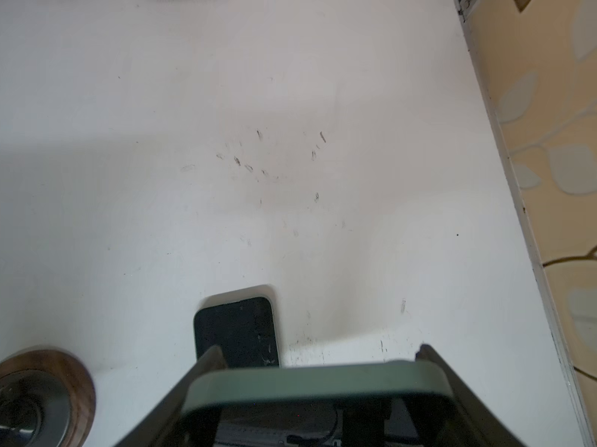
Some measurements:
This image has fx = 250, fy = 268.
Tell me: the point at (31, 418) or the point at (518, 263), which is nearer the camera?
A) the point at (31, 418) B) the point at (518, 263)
A) the point at (31, 418)
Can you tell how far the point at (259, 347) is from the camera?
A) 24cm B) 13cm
A) 24cm
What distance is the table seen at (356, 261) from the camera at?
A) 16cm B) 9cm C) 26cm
C) 26cm
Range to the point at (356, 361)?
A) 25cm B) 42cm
A) 25cm
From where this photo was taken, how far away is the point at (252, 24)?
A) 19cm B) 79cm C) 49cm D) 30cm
D) 30cm
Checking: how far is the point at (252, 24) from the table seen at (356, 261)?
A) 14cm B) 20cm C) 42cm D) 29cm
D) 29cm
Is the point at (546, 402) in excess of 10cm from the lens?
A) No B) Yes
B) Yes
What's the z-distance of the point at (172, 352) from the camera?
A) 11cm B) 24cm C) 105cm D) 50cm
B) 24cm
